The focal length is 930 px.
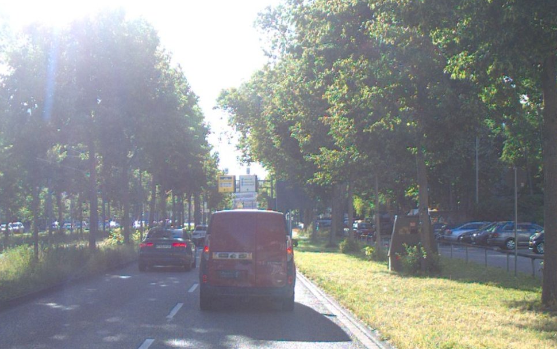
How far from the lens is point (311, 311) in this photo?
17.3 m

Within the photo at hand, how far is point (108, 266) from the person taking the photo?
29579 millimetres

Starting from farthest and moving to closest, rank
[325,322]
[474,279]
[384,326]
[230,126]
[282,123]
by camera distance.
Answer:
1. [230,126]
2. [282,123]
3. [474,279]
4. [325,322]
5. [384,326]

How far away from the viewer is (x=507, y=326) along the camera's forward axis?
13.7 metres

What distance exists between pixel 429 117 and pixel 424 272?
174 inches

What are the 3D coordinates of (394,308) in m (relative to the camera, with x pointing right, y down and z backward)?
(2.08, 2.30, -16.72)

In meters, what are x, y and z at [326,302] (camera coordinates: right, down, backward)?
(1.01, 2.56, -19.50)

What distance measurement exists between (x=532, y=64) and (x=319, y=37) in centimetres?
1039

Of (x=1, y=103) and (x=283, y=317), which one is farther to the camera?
(x=1, y=103)

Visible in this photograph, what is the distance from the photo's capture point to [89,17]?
108 feet

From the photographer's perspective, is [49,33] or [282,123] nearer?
[49,33]

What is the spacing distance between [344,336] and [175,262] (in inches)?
655

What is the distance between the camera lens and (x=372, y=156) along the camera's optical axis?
3425cm

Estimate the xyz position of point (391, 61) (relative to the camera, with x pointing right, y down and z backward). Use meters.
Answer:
(3.16, -3.00, -26.26)

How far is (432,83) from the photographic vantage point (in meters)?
25.4

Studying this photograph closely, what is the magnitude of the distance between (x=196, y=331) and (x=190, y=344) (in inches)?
63.5

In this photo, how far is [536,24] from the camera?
13041 mm

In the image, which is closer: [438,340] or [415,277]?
[438,340]

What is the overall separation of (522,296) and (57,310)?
9088mm

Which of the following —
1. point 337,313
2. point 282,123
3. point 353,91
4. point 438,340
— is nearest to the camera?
point 438,340

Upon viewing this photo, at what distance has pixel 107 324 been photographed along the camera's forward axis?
14586 millimetres

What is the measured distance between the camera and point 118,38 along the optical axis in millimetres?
36084

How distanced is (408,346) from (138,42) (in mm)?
25069
